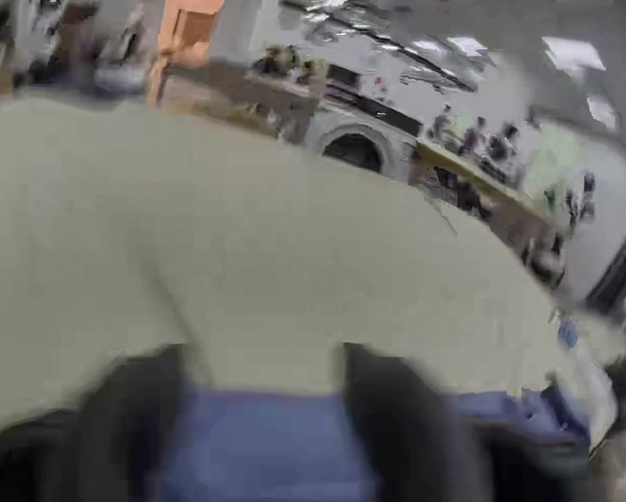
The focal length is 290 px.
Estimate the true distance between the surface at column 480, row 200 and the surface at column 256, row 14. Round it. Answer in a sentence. Measured in 3D, the distance from the surface at column 480, row 200 to the surface at column 256, row 14 is 208 inches.
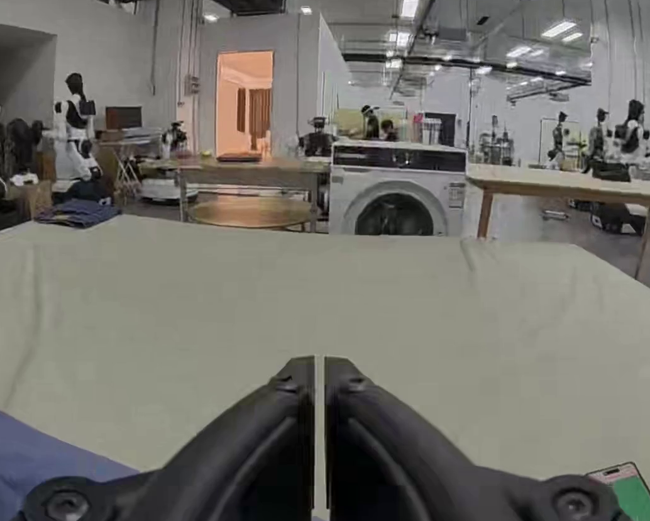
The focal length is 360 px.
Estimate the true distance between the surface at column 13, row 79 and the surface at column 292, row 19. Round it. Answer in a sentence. Measured in 3D, the distance from the surface at column 13, row 79 to the surface at column 292, row 19 is 190 inches.
